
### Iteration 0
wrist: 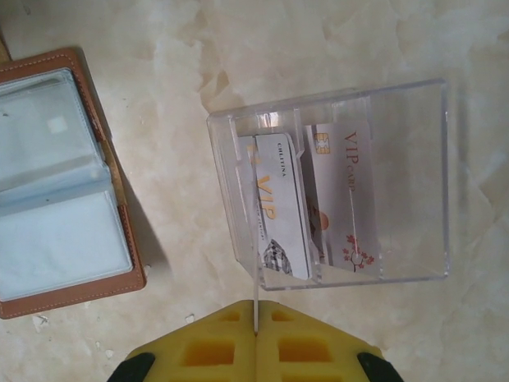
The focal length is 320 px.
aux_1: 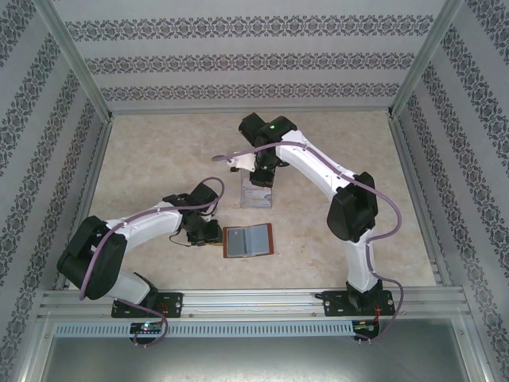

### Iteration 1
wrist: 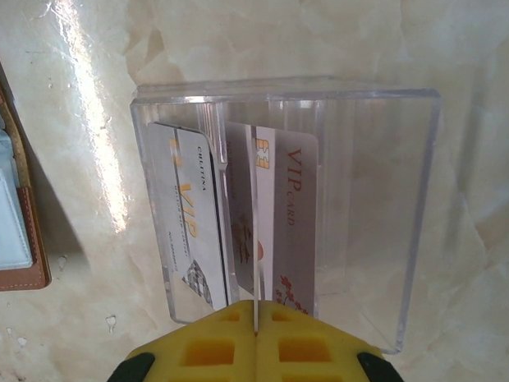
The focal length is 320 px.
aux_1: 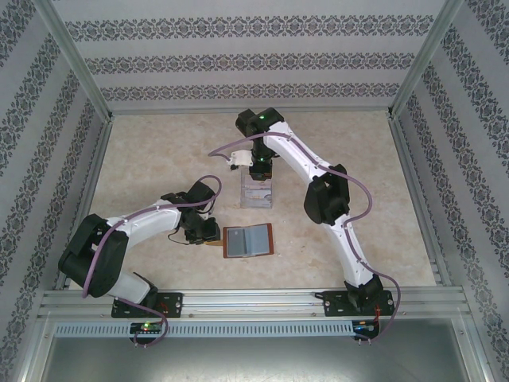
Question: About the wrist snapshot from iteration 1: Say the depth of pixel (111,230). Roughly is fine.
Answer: 19 centimetres

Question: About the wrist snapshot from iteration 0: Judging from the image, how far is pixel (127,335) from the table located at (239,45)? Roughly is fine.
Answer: 23 centimetres

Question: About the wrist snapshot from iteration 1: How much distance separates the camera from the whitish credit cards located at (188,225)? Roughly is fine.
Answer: 15 centimetres

